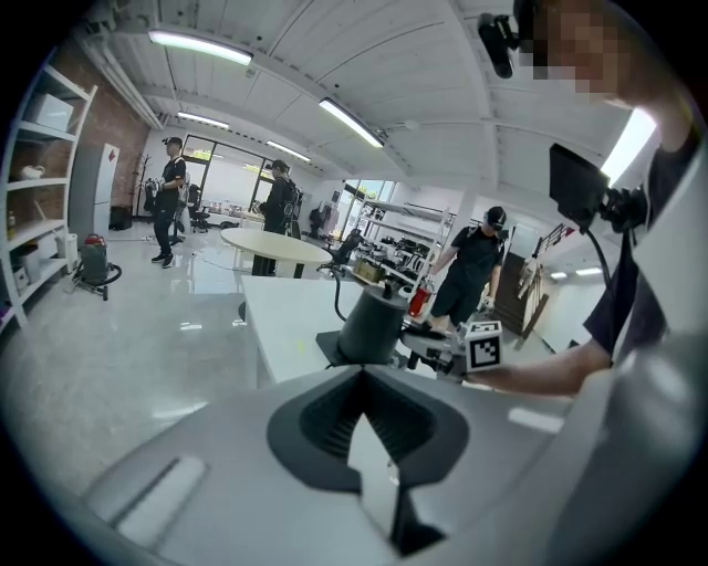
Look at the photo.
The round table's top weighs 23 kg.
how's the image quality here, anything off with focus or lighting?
The room is brightly lit with strong fisheye distortion and dark corners, and the nearest parts at the bottom look a bit soft.

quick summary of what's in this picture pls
A fisheye view of a bright workshop-like room with several people wearing head-mounted gear, white tables, shelving units and a vacuum cleaner on a shiny floor.

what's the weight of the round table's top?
23 kg

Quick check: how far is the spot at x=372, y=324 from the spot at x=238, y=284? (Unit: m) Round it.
About 2.2m

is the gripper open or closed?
Can't tell clearly from this view

